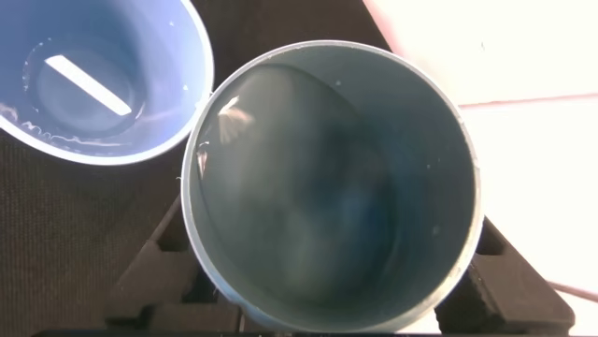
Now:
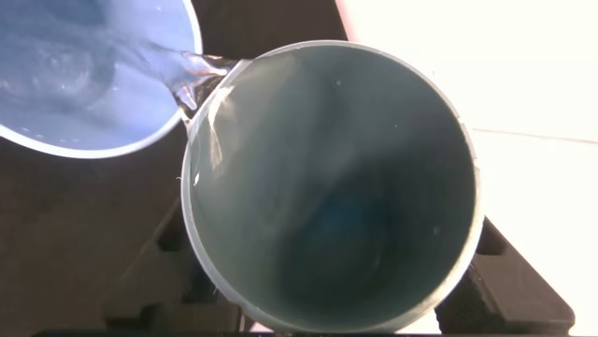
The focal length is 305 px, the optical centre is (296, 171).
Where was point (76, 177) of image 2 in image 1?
[133, 198]
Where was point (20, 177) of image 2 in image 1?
[87, 202]
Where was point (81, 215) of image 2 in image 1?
[141, 233]
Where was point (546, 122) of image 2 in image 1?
out of view
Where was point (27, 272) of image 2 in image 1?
[102, 288]
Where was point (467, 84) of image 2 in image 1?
[528, 48]
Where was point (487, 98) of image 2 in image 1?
[557, 59]
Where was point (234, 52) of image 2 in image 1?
hidden
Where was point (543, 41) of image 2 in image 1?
out of view
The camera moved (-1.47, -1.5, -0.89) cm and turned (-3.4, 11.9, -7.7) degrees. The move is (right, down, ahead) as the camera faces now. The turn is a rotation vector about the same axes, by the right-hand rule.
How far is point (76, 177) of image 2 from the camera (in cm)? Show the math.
Match in image 1: (133, 198)
Lens distortion: small
With the camera's turn undone = (133, 198) rotated by (3.4, -11.9, 7.7) degrees = (39, 152)
Disparity in x = 39 - 76 = -37 px
Pixels from centre = 39 - 296 = -257 px
Depth = (focal length * move right - pixels from centre * move ahead) / disparity = (305 * (-1.47) - (-257) * (-0.89)) / (-37) = (-448.35 - 228.73) / (-37) = -677.08 / (-37) = 18.3 cm
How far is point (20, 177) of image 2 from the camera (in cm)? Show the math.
Match in image 1: (87, 202)
Lens distortion: small
With the camera's turn undone = (87, 202) rotated by (3.4, -11.9, 7.7) degrees = (-24, 150)
Disparity in x = -24 - 20 = -44 px
Pixels from centre = -24 - 296 = -320 px
Depth = (focal length * move right - pixels from centre * move ahead) / disparity = (305 * (-1.47) - (-320) * (-0.89)) / (-44) = (-448.35 - 284.8) / (-44) = -733.15 / (-44) = 16.7 cm
